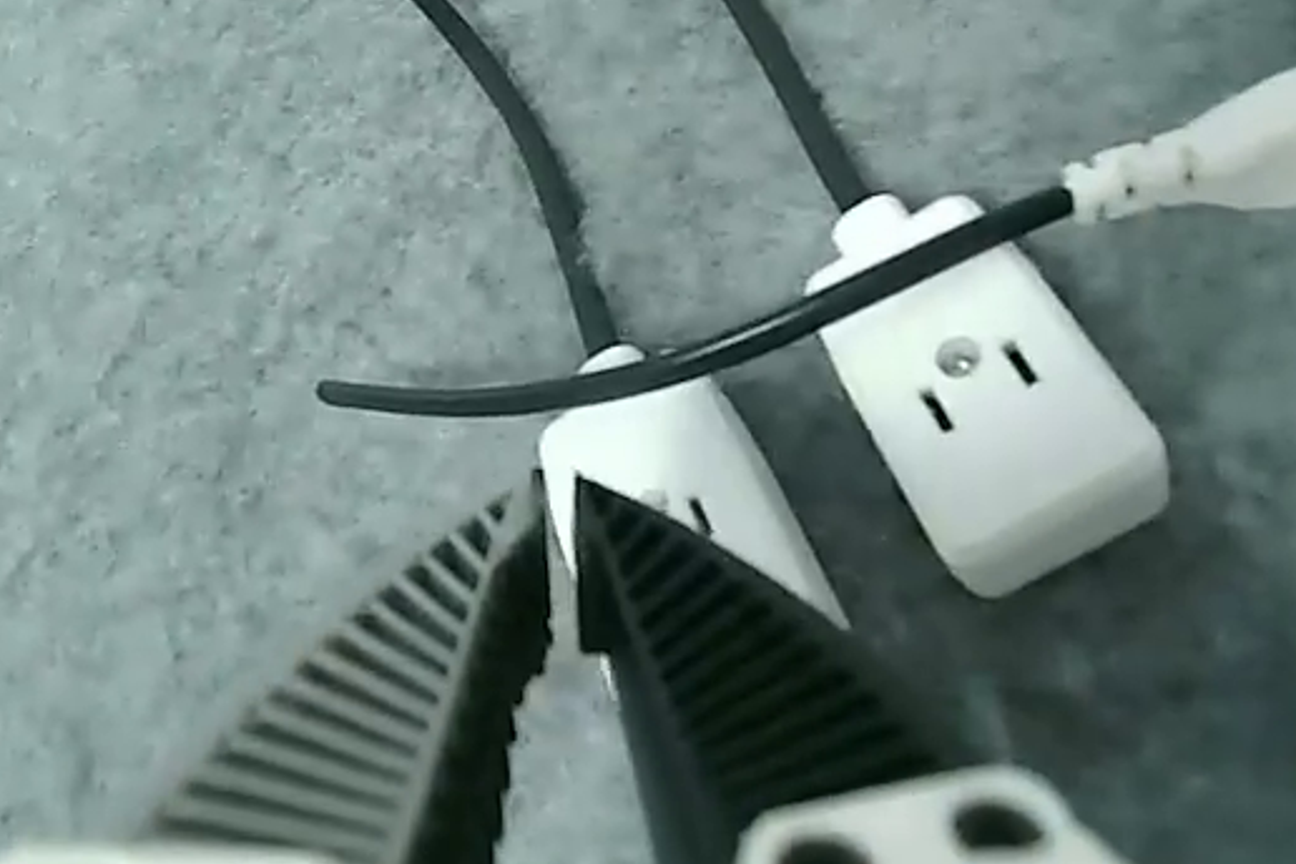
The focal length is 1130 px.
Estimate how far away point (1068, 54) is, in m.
0.181
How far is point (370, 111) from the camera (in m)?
0.239
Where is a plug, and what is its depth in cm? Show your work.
Location: (1018, 448)
Endpoints: (928, 279), (1081, 553)
Apparent span = sqrt((1081 - 928)^2 + (553 - 279)^2) = 314 px
True span ≈ 4.1 cm
Depth = focal length * true span / apparent span = 1130 * 4.1 / 314 = 14.8 cm
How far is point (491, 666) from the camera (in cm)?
9.6
